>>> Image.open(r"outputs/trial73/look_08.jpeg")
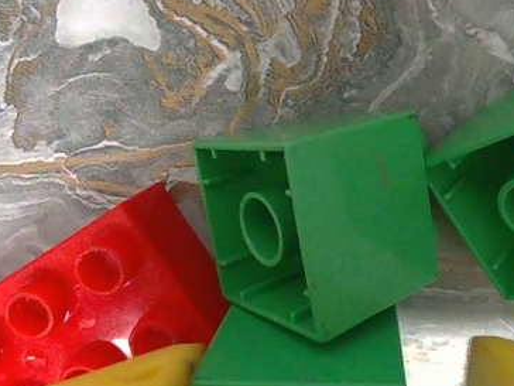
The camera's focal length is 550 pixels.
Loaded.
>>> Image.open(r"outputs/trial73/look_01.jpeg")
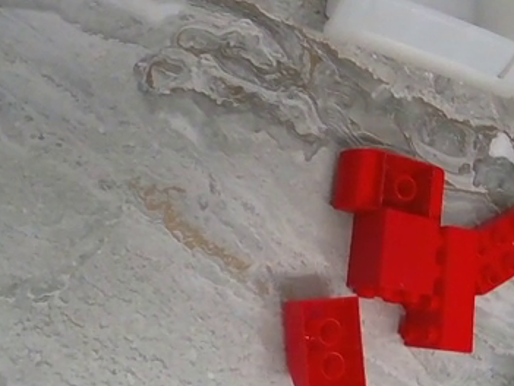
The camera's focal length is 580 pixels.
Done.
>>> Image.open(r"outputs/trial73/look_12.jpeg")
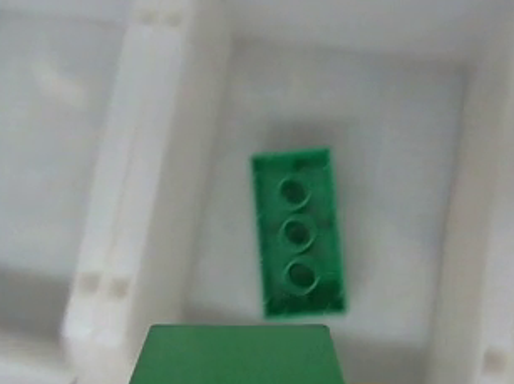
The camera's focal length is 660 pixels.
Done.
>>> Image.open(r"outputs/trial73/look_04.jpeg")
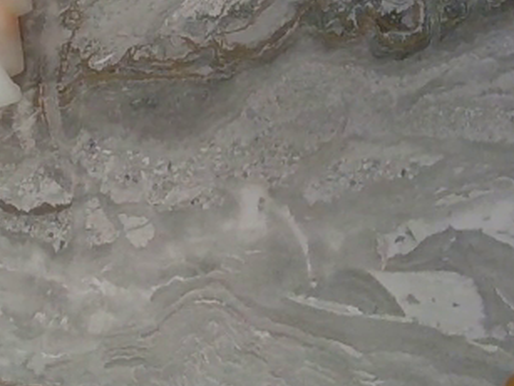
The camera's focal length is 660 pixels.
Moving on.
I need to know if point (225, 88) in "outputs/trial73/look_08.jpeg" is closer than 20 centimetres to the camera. Yes
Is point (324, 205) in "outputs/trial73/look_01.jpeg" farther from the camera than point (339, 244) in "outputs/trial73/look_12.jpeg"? Yes
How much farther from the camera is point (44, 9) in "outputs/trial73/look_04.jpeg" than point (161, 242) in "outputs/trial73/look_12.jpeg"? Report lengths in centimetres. 6.6 centimetres
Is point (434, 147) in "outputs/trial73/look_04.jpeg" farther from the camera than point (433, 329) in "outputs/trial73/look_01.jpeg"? No
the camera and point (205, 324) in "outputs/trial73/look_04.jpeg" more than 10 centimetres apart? Yes
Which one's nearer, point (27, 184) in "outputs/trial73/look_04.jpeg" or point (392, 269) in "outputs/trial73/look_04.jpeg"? Point (392, 269) in "outputs/trial73/look_04.jpeg"
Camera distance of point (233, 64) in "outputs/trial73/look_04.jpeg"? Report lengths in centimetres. Approx. 25.7 centimetres
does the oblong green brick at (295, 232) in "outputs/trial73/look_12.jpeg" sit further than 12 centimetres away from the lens Yes
